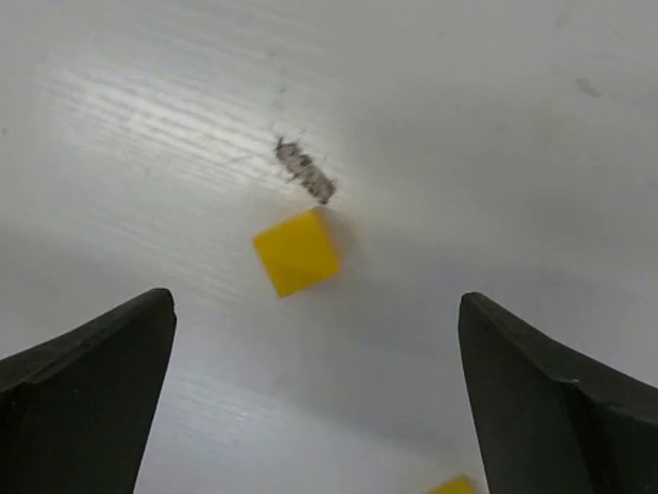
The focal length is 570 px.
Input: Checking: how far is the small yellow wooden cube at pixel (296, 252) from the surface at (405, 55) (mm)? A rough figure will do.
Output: The straight-line distance between the small yellow wooden cube at pixel (296, 252) and the surface at (405, 55) is 88 mm.
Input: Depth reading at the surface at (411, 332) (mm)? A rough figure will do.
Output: Along the camera's viewing axis, the surface at (411, 332) is 234 mm out.
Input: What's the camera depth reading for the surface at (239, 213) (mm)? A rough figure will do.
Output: The surface at (239, 213) appears at a camera distance of 231 mm.
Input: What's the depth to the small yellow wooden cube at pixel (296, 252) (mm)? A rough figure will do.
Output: The range from the camera to the small yellow wooden cube at pixel (296, 252) is 208 mm.
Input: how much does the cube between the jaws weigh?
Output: Can't tell its weight from a photo.
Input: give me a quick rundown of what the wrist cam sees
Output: Two dark gripper fingers are open over a pale, scuffed surface, with a small yellow block between them. There's a dark, patchy mark just above the block, and part of another yellow object is cut off at the bottom edge.
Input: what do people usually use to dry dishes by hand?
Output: A tea towel
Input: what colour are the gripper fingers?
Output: Black or very dark grey
